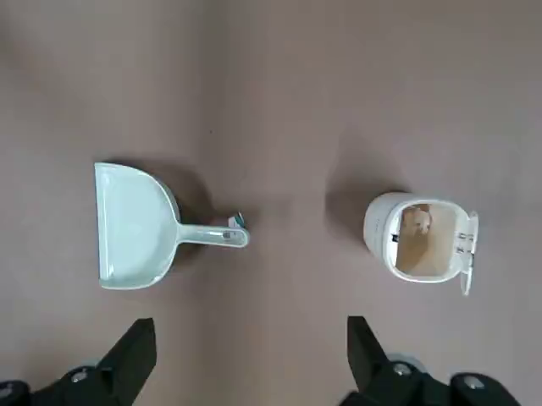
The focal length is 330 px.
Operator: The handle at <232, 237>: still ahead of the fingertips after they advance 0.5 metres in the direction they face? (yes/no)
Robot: No.
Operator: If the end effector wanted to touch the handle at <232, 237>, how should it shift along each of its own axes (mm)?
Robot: left 61 / down 49 / forward 405
